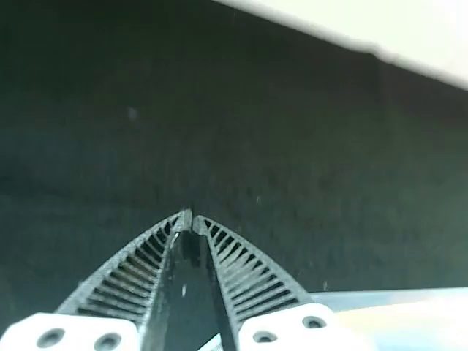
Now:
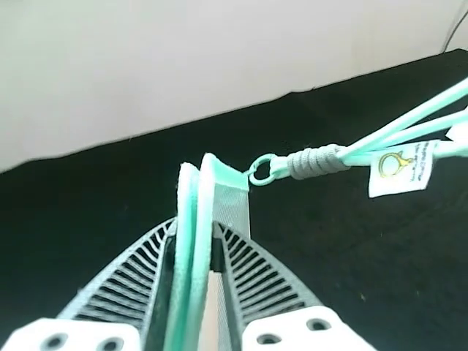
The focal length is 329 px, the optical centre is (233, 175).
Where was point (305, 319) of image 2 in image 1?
on the gripper
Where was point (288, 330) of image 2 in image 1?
on the gripper
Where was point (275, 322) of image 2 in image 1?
on the gripper
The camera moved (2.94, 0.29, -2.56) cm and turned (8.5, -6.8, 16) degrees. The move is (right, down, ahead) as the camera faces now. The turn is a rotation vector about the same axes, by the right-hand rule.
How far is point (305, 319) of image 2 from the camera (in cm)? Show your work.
Same point in image 1: it moves with the camera, so can't triangulate
Depth: about 7.5 cm
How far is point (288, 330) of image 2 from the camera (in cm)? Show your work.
Same point in image 1: it moves with the camera, so can't triangulate
Depth: about 7.3 cm
